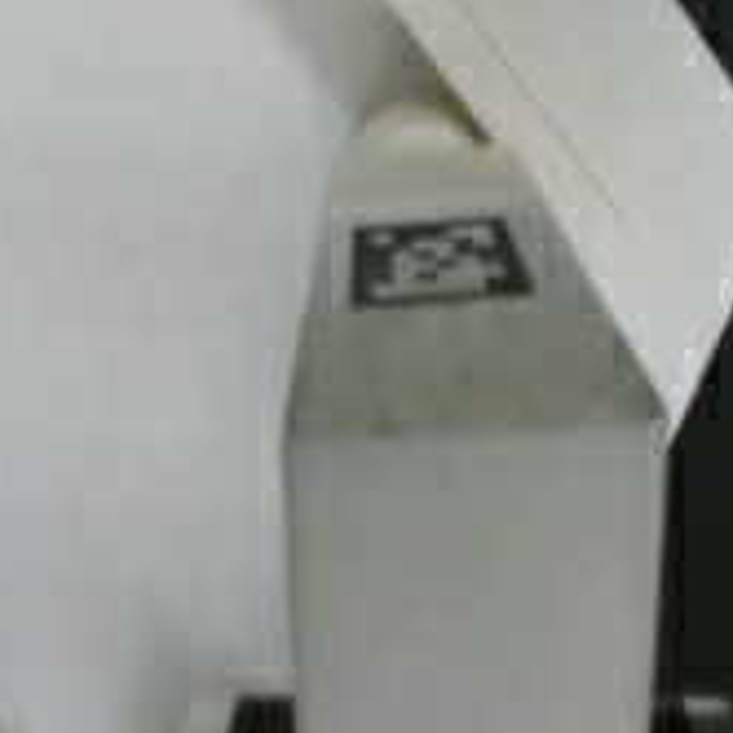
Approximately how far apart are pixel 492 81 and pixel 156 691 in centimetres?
10.7

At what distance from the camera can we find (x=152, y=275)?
0.145 metres

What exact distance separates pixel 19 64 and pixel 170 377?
4.3 cm

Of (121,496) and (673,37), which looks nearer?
(673,37)

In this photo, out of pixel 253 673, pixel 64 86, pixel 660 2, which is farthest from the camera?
pixel 253 673

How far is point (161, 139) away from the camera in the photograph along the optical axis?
14.1 cm

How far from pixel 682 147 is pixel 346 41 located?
0.063 meters

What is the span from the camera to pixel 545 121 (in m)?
0.114

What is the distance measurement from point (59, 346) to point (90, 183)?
0.81 inches

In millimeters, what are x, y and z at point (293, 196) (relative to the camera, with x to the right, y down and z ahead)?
(-15, -19, 142)

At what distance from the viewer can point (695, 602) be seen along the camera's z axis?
15.9 centimetres

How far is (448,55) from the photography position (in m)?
0.112

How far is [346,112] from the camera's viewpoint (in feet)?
0.456

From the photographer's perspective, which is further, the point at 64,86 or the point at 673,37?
the point at 64,86

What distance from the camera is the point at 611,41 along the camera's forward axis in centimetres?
11.2

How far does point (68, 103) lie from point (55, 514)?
0.049 meters

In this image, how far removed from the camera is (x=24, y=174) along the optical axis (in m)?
0.142

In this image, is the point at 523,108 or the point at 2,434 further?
the point at 2,434

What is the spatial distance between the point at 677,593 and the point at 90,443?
13.2cm

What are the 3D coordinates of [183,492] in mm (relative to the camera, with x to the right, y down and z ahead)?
(-39, 15, 153)

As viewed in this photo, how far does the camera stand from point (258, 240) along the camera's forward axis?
0.472 feet

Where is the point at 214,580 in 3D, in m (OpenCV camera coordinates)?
(-0.033, 0.027, 0.156)

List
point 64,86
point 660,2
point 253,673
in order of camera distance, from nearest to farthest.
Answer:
point 660,2 < point 64,86 < point 253,673
